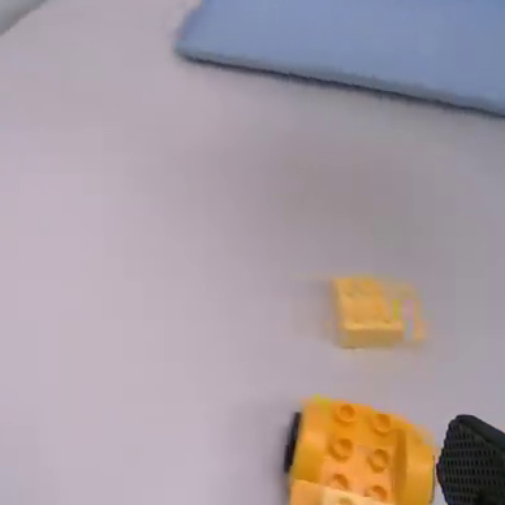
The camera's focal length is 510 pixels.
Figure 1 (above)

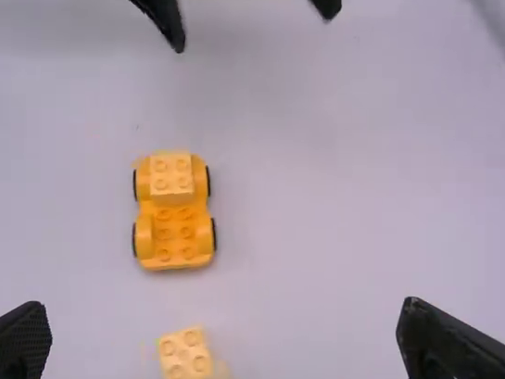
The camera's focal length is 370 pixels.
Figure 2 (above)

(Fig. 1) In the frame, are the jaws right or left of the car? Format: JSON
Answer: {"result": "left"}
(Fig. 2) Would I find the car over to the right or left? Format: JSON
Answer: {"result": "left"}
